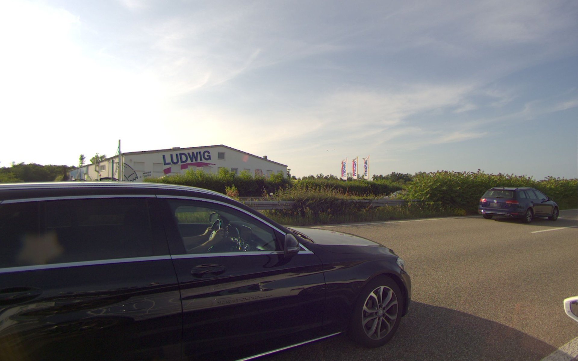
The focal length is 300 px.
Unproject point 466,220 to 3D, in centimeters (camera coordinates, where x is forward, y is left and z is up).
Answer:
(1216, -717, -148)

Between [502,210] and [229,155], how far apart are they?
45.4 meters

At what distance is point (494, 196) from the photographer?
1178cm

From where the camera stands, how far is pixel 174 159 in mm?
45829

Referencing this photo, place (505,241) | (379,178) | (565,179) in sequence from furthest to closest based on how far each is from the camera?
1. (379,178)
2. (565,179)
3. (505,241)

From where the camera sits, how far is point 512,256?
625 centimetres

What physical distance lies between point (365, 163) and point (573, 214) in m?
36.6

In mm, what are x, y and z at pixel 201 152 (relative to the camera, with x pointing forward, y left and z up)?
(48911, 14740, 4783)

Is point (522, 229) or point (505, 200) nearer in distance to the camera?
point (522, 229)

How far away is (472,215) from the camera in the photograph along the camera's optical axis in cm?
1322

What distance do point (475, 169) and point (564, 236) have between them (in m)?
9.81

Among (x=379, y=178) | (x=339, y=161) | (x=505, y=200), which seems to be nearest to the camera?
(x=505, y=200)

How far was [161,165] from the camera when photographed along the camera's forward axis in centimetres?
4455

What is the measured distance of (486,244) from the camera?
24.3 ft

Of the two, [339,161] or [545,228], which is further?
[339,161]

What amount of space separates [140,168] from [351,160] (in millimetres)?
34219

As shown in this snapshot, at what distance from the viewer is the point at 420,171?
1625 cm

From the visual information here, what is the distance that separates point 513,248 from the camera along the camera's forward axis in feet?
22.9

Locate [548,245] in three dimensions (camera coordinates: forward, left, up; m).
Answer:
(7.36, -6.37, -1.51)

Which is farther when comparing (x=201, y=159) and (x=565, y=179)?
(x=201, y=159)

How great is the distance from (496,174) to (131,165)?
4242 cm

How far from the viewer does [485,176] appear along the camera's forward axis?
17.4 metres

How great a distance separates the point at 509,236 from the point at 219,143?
4705 centimetres
